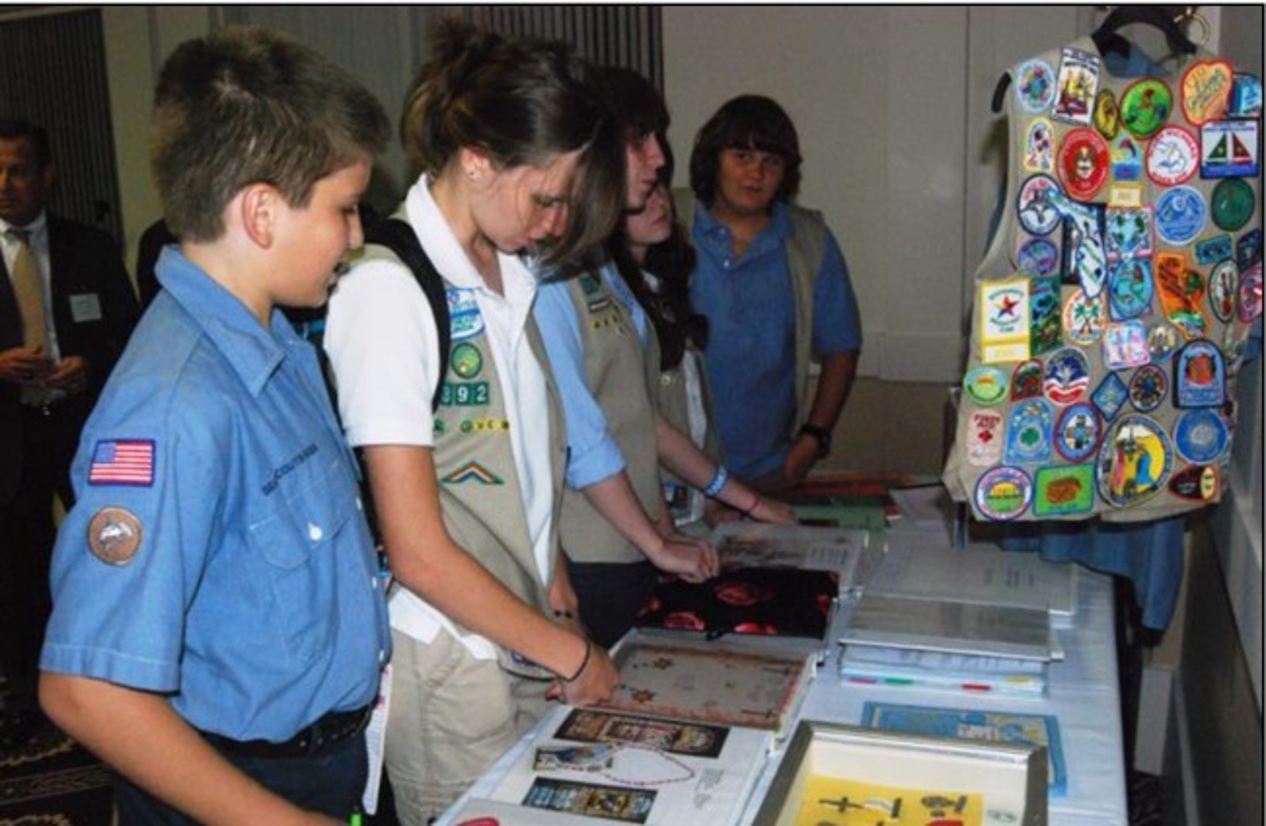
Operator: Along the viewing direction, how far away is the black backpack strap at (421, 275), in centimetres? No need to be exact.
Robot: ~181 cm.
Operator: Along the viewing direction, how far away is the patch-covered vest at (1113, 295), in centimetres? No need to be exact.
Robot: ~210 cm.
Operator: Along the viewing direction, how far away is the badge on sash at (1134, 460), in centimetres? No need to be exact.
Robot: ~214 cm.
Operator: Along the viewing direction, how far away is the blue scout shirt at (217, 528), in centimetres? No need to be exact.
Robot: ~158 cm.
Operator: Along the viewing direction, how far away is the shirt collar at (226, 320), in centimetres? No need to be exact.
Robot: ~161 cm.
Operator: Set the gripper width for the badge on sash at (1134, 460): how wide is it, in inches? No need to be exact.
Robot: ~3 in.
